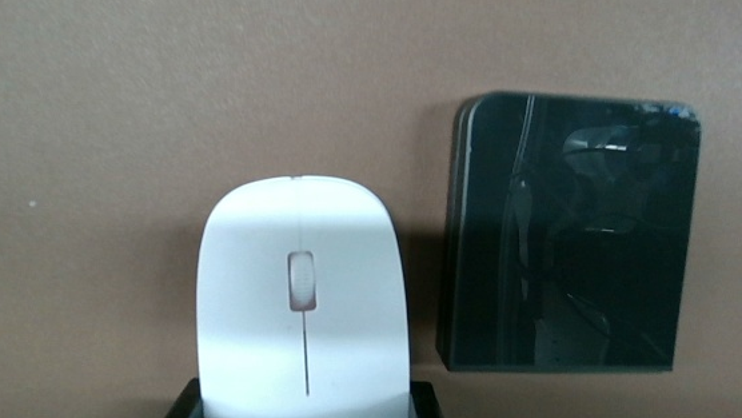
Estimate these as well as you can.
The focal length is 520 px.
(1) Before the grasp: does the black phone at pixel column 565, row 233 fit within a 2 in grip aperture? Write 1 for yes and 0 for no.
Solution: 0
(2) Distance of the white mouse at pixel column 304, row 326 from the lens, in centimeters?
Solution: about 13.7 cm
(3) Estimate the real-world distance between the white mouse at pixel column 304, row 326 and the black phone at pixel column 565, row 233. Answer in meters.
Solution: about 0.080 m
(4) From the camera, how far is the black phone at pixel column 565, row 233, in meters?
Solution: about 0.150 m
